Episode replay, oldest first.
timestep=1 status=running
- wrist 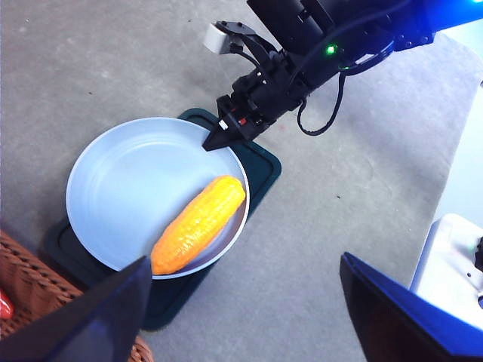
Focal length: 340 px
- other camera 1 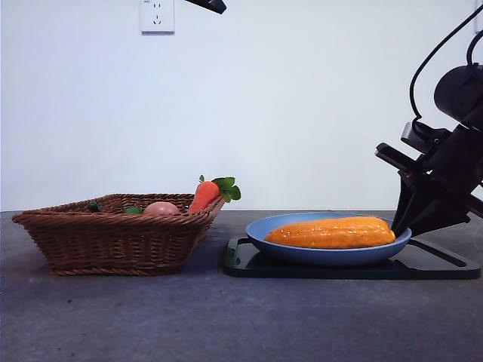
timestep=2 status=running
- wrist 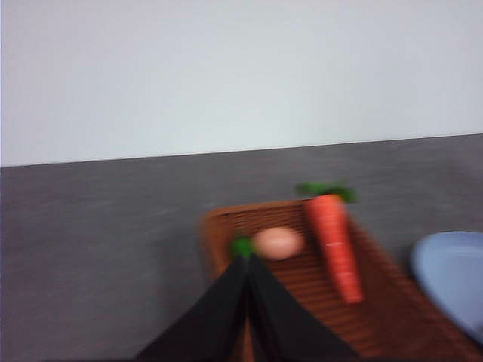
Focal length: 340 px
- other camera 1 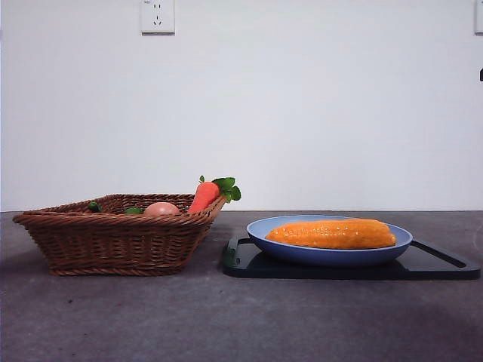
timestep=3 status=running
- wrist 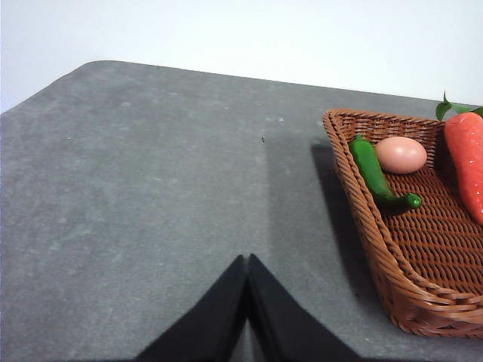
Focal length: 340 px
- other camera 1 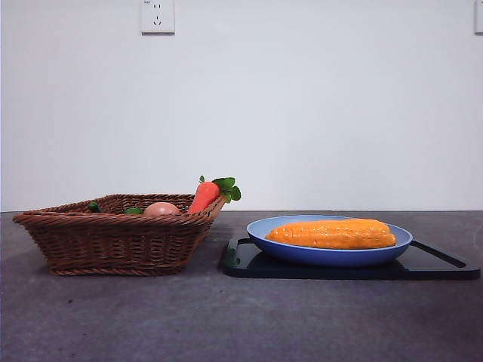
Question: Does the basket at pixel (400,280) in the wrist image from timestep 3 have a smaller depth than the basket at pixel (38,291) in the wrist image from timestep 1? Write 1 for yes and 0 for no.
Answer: 1

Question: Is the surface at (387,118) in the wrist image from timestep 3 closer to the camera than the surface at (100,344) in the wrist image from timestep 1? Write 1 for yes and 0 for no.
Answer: 0

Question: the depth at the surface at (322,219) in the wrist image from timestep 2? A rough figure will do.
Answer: Roughly 44 centimeters.

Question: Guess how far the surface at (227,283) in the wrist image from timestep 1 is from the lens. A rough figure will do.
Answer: Roughly 38 centimeters.

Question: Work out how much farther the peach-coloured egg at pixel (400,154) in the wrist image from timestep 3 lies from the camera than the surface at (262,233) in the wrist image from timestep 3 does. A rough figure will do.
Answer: Roughly 8 centimeters.

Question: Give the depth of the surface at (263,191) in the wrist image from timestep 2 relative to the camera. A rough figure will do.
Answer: Roughly 63 centimeters.

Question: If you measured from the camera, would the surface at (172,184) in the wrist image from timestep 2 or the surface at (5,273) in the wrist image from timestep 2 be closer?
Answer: The surface at (5,273) in the wrist image from timestep 2.

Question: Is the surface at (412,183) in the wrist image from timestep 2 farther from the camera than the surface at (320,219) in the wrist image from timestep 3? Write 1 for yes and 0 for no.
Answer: 1

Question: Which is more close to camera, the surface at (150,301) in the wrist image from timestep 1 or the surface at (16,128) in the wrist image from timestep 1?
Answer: The surface at (150,301) in the wrist image from timestep 1.

